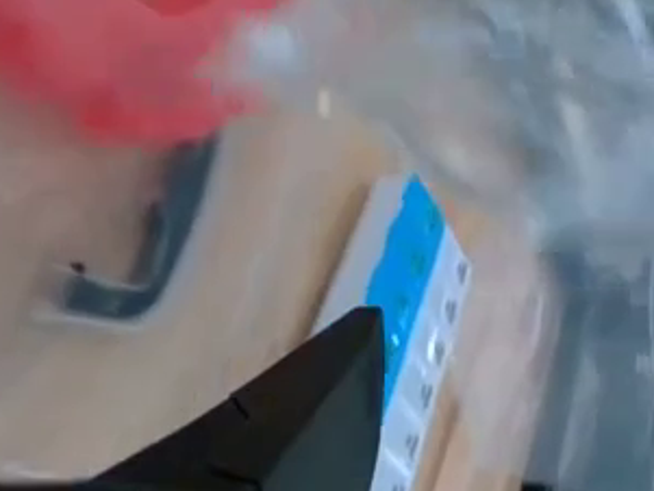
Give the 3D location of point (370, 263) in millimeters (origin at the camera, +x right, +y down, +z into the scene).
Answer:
(22, 9, 350)

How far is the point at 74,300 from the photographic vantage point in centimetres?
24.7

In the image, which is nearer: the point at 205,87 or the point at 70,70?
the point at 70,70

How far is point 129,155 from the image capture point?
10.37 inches

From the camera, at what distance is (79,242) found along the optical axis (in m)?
0.247

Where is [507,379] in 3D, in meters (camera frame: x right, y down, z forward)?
(0.143, 0.106, 0.548)

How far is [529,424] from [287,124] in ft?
1.085

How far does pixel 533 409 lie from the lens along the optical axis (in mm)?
542

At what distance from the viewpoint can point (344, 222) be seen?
369 mm

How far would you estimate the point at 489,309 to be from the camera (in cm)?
52.1

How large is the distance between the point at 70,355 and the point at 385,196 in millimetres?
185

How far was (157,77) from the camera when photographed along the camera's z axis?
0.234m

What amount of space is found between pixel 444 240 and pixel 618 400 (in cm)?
14.8

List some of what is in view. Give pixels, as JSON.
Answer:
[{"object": "bag", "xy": [631, 74]}]

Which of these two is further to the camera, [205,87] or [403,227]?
[403,227]

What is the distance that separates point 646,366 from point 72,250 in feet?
0.992

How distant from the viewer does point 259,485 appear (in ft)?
0.207
